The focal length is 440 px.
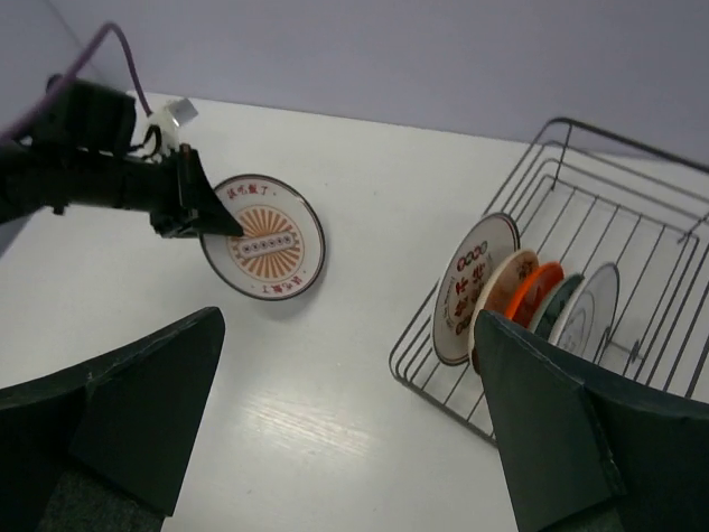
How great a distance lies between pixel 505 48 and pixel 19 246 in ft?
2.63

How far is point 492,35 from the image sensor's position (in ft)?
1.82

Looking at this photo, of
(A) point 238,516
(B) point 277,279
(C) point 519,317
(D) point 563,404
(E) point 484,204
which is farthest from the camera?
(E) point 484,204

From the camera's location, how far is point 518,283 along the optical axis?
1.508ft

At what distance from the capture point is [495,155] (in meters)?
0.67

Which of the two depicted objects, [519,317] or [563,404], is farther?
[519,317]

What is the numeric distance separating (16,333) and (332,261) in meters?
0.47

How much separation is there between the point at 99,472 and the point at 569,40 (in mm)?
627

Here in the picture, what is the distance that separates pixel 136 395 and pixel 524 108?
0.67 meters

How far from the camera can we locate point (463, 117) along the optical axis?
2.247 feet

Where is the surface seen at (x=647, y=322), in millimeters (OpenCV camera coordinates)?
(358, 68, 524)

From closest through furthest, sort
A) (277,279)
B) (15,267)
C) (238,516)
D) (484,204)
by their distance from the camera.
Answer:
(238,516) → (277,279) → (484,204) → (15,267)

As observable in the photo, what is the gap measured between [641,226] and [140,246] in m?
0.73

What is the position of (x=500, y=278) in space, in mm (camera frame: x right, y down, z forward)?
(144, 12, 432)

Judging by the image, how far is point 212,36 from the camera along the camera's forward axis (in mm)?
711

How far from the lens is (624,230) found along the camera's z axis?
0.58 meters

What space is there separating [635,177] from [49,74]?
3.267 ft

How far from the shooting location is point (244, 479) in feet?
1.67

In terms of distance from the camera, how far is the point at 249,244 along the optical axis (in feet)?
1.91

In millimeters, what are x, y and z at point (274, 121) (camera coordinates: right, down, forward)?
(-140, -254, 773)

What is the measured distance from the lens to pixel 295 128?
757mm

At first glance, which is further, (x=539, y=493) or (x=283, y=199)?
(x=283, y=199)

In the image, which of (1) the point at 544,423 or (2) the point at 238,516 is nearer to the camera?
(1) the point at 544,423
